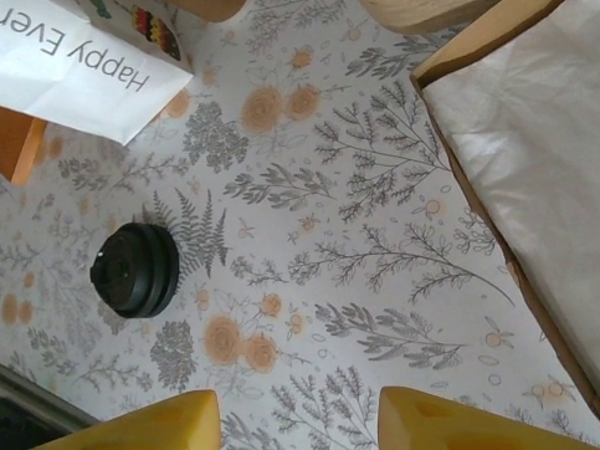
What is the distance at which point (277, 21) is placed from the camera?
41.4cm

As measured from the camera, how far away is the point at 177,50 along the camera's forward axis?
0.46 m

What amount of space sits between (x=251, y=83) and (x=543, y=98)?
0.24m

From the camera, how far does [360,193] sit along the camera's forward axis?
1.144 feet

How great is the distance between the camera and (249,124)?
417 millimetres

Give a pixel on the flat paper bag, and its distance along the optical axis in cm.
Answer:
(16, 34), 34.9 cm

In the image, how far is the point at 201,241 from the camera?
1.410 ft

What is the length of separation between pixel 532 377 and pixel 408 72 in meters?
0.21

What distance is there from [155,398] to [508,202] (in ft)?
1.14

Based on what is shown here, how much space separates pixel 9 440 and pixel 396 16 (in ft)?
1.76

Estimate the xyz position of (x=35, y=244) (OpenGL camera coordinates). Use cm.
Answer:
(-32.5, -2.4, -58.8)

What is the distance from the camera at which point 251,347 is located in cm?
38.5

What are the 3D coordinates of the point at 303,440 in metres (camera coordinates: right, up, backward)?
(0.003, -0.155, -0.348)

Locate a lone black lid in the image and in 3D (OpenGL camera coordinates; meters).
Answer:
(134, 270), at (-0.144, -0.040, -0.421)

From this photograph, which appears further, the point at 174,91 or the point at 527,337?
the point at 174,91

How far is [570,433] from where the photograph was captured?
26.0 cm

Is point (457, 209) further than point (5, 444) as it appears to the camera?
No

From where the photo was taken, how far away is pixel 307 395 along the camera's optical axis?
13.85 inches

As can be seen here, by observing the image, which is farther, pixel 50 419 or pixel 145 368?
pixel 50 419
